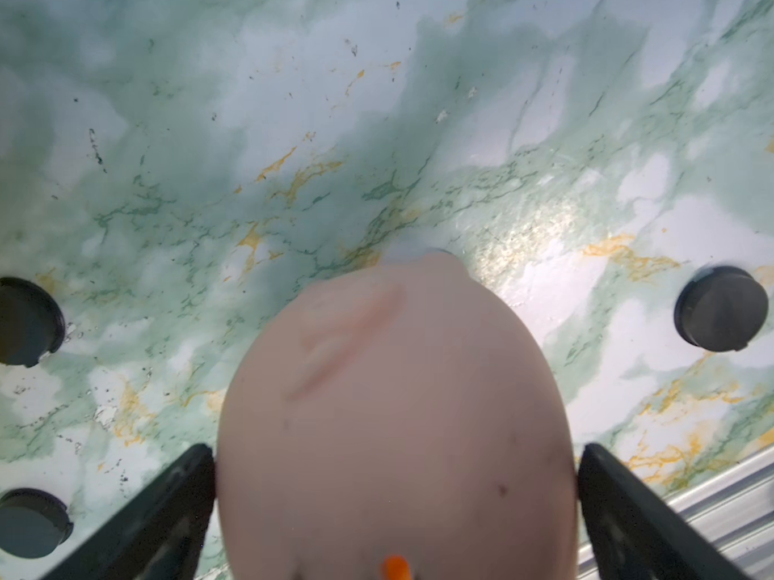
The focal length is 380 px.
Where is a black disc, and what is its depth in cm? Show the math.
Location: (720, 312)
Edges: (706, 349), (737, 268)
Span in pixels = sqrt((737 - 706)**2 + (349 - 268)**2) = 87 px
Physical span ~ 3.5 cm
Distance = focal length * physical span / span in pixels = 380 * 3.5 / 87 = 15.3 cm
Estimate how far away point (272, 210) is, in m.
0.145
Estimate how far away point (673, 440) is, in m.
0.183
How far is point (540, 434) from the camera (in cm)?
8.7
